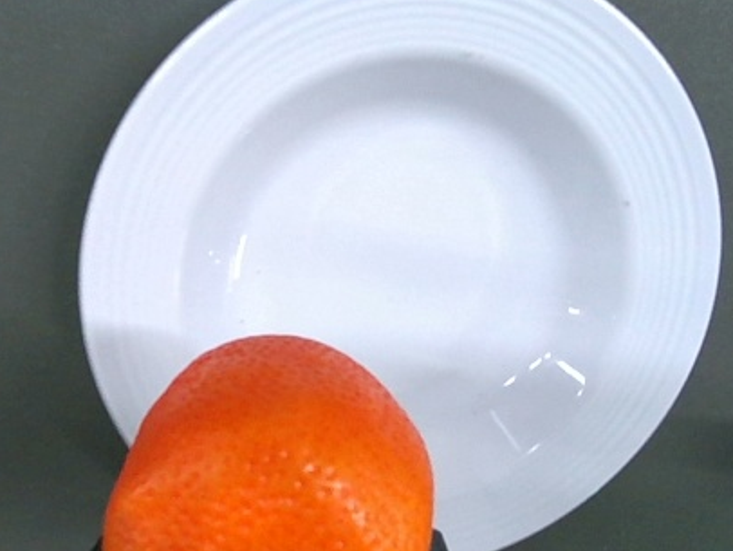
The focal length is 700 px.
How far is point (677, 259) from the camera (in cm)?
24.8
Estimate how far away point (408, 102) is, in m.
0.237
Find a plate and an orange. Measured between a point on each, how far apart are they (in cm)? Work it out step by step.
Plate: at (417, 158), depth ≈ 24.9 cm
Orange: at (269, 515), depth ≈ 11.3 cm
Offset across the image ≈ 10.1 cm
Depth offset = 24.9 - 11.3 = 13.6 cm
Total distance = √(offset across the image² + depth offset²) = √(10.1² + 13.6²) = 16.9 cm
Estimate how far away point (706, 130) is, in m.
0.266
